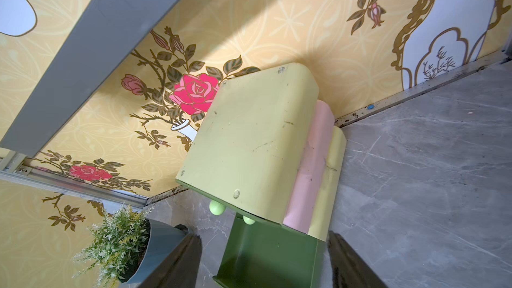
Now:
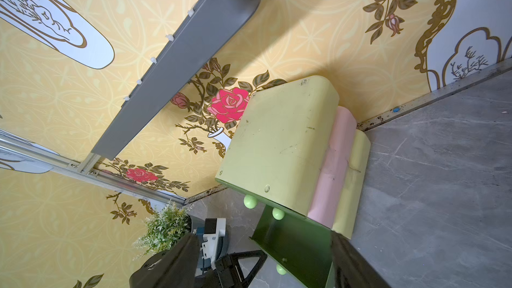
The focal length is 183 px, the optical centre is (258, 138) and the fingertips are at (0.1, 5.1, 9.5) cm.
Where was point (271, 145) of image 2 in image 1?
[243, 141]
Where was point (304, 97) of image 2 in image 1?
[281, 87]
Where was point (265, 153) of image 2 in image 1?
[235, 151]
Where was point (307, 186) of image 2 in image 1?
[283, 191]
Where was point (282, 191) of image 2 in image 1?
[253, 198]
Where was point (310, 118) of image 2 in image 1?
[288, 111]
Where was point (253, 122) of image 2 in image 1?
[223, 114]
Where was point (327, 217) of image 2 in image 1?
[303, 221]
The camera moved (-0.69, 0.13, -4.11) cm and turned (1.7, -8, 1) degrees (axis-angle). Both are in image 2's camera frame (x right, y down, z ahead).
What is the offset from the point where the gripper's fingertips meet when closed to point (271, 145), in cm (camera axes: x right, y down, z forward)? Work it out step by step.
Match in image 1: (243, 141)
Lens distortion: small
Corrected for the turn = (243, 141) rotated by (-1.7, 8, -1) degrees = (269, 146)
Shift in x = 269 − 271 = -2 px, too small to triangulate
Depth ≈ 28.4 cm
Right of the camera ≈ 2.0 cm
Down from the camera ≈ 0.9 cm
From the fingertips = (right, down, depth) − fingertips = (2.0, 0.9, 28.4) − (0.1, 5.1, 9.5) = (1.9, -4.2, 18.9) cm
Would the fingertips close on that exact spot? no
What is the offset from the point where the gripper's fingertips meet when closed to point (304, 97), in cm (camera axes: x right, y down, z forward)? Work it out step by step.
Match in image 1: (281, 87)
Lens distortion: small
Corrected for the turn = (281, 87) rotated by (-1.7, 8, -1) degrees = (306, 91)
Shift in y = 91 − 97 = -6 px, too small to triangulate
Depth ≈ 28.2 cm
Right of the camera ≈ 7.0 cm
Down from the camera ≈ -5.9 cm
From the fingertips = (right, down, depth) − fingertips = (7.0, -5.9, 28.2) − (0.1, 5.1, 9.5) = (6.9, -11.0, 18.7) cm
Would the fingertips close on that exact spot? no
